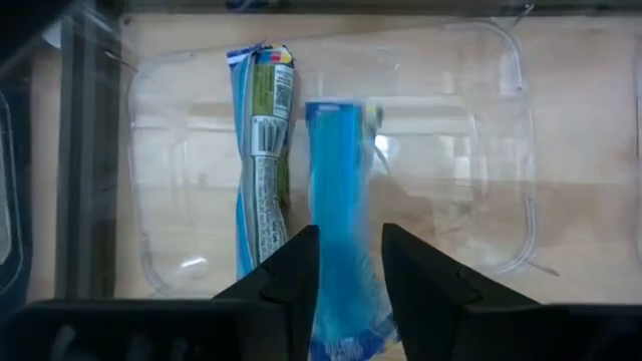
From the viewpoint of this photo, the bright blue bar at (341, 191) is 12.8 centimeters away.
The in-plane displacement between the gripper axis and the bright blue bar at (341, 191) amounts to 0.3 centimeters left and 0.9 centimeters up.
